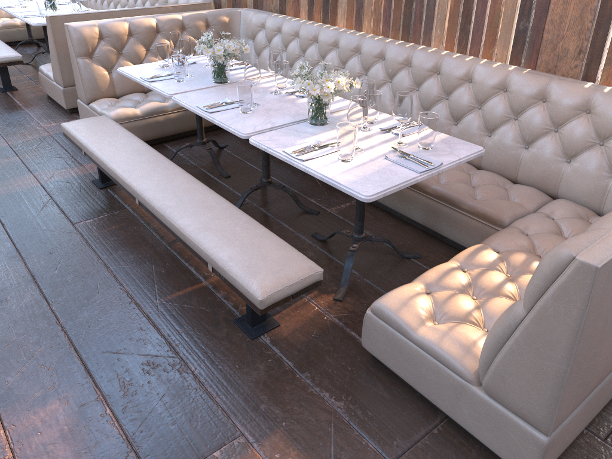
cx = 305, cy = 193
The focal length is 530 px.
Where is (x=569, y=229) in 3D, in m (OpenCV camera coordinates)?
(1.25, 0.17, 2.51)

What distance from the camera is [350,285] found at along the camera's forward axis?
2598 mm

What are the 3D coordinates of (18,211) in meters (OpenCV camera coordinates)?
(-1.74, 0.11, 3.20)

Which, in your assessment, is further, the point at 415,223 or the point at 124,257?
the point at 415,223

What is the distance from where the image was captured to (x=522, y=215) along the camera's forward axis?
267 centimetres

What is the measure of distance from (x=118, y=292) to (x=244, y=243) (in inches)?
30.2

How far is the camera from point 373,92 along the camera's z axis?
8.23ft

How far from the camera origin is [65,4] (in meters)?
6.23

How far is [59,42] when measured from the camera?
4513 millimetres

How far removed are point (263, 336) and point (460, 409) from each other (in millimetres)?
858

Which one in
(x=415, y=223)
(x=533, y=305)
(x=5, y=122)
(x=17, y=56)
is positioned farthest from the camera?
(x=17, y=56)

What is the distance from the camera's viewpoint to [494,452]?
5.66 feet

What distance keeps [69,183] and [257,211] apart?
134cm

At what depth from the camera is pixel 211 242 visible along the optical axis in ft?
7.20

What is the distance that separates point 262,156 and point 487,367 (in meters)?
1.89

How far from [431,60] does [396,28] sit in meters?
0.55

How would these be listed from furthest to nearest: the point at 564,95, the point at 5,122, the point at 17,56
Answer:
1. the point at 17,56
2. the point at 5,122
3. the point at 564,95

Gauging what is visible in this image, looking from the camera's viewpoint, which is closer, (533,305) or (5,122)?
(533,305)

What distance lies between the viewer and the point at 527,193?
2820mm

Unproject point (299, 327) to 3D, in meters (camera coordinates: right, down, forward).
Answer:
(-0.03, 0.59, 2.32)

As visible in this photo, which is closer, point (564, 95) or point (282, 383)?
point (282, 383)

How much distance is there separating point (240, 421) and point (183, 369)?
1.15ft

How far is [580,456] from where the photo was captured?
1.78 metres
